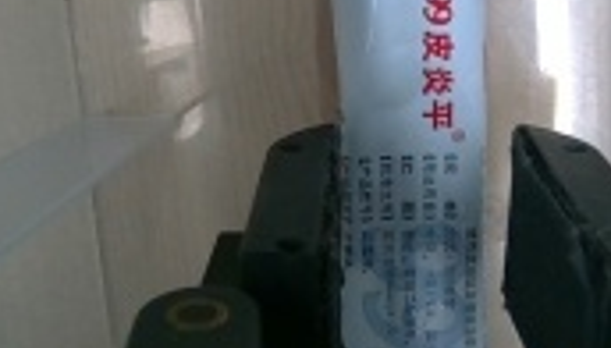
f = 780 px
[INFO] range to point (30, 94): 130 mm.
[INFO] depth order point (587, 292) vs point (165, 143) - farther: Point (165, 143).
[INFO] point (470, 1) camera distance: 86 mm.
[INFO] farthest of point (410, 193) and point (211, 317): Point (410, 193).
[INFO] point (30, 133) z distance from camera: 132 mm.
